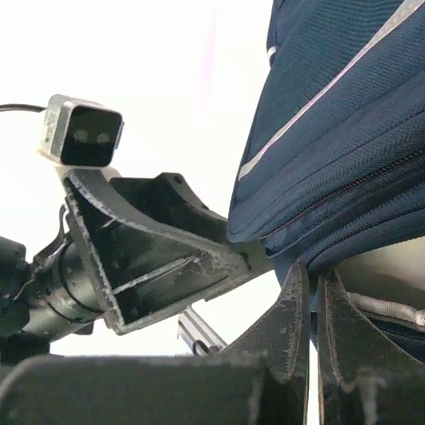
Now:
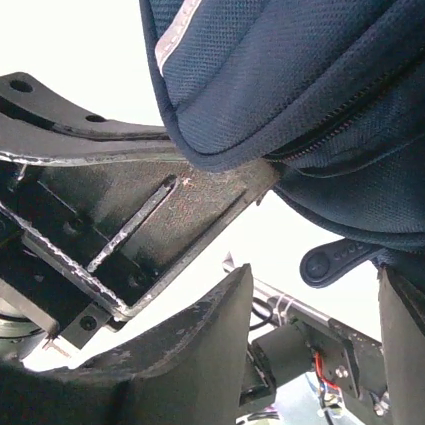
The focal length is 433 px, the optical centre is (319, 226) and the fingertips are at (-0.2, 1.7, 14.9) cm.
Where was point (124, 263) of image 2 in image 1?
[135, 297]
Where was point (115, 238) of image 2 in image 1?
[139, 278]
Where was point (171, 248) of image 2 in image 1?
[167, 298]
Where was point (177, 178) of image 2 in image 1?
[192, 257]
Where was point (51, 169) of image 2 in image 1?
[124, 227]
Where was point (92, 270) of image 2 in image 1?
[116, 293]
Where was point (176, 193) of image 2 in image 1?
[187, 265]
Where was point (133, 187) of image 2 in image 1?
[164, 253]
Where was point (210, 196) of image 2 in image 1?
[206, 273]
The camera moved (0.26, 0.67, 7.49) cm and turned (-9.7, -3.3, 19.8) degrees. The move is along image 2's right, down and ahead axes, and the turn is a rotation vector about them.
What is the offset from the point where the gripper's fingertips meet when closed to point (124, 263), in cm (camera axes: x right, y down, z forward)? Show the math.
Match in image 1: (135, 297)
Lens distortion: small
With the camera's turn undone = (135, 297) rotated by (9.7, 3.3, -19.8) degrees = (188, 275)
Shift in x = 188 − 124 = 64 px
Pixels from centre = 188 − 319 = -131 px
Depth = (focal length × move right − pixels from centre × move ahead) / shift = (433 × 0.26 − (-131) × 7.49) / 64 = (112.58 − (-981.19)) / 64 = 1093.77 / 64 = 17.1 cm
Right of the camera = (x − centre x) × depth / focal length = (124 − 319) × 17.1 / 433 = -7.7 cm
Down from the camera = (y − centre y) × depth / focal length = (263 − 226) × 17.1 / 433 = 1.5 cm
Offset = (right, down, depth) − fingertips = (-7.7, 1.5, 17.1) − (-0.2, 1.7, 14.9) = (-7.5, -0.2, 2.2) cm
Between the fingers? no
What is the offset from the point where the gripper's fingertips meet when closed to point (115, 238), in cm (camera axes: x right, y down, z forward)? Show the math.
Match in image 1: (139, 278)
Lens distortion: small
With the camera's turn undone = (139, 278) rotated by (9.7, 3.3, -19.8) degrees = (185, 257)
Shift in x = 185 − 115 = 70 px
Pixels from centre = 185 − 319 = -134 px
Depth = (focal length × move right − pixels from centre × move ahead) / shift = (433 × 0.26 − (-134) × 7.49) / 70 = (112.58 − (-1003.66)) / 70 = 1116.24 / 70 = 15.9 cm
Right of the camera = (x − centre x) × depth / focal length = (115 − 319) × 15.9 / 433 = -7.5 cm
Down from the camera = (y − centre y) × depth / focal length = (238 − 226) × 15.9 / 433 = 0.4 cm
Offset = (right, down, depth) − fingertips = (-7.5, 0.4, 15.9) − (-0.2, 1.7, 14.9) = (-7.3, -1.3, 1.0) cm
Between the fingers? no
